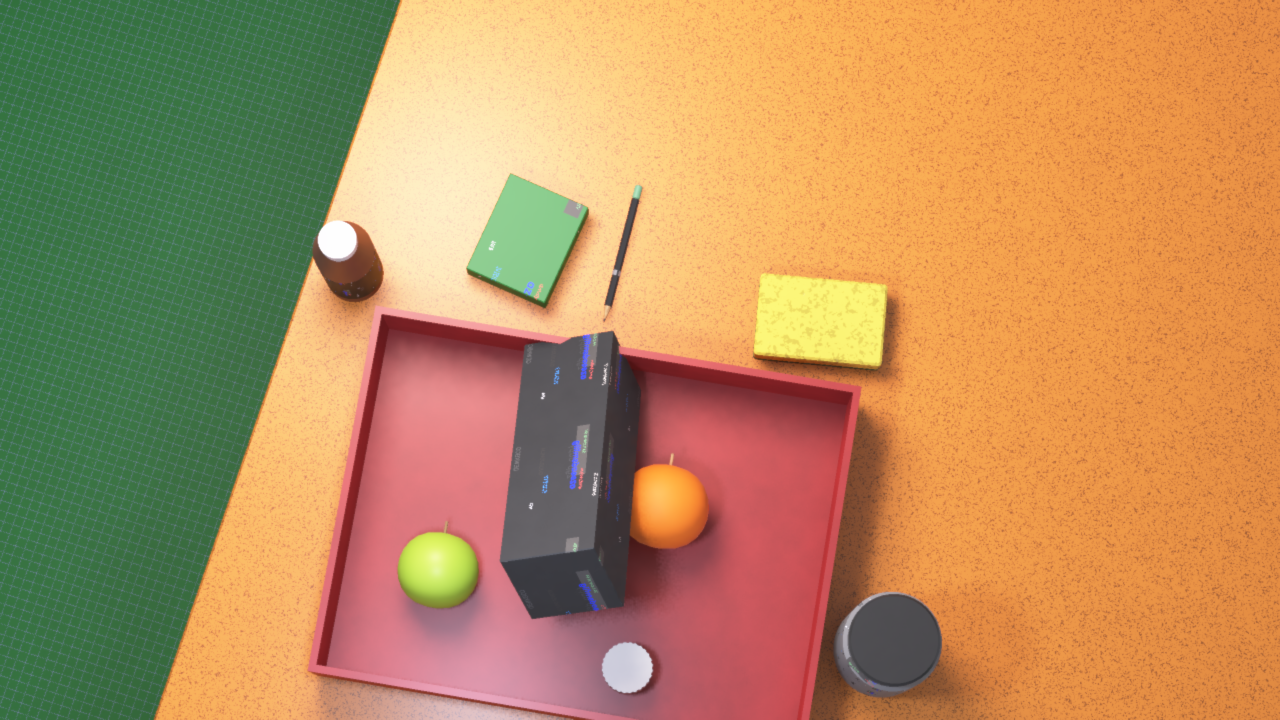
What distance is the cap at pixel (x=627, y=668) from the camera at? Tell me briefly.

Roughly 2.33 m from the viewpoint.

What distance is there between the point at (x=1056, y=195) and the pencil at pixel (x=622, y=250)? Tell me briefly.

They're about 0.37 m apart.

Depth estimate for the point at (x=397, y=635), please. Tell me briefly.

Looks like 2.37 m.

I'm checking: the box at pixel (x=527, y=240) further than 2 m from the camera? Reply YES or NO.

YES.

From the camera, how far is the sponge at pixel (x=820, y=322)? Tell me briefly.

Around 2.38 m.

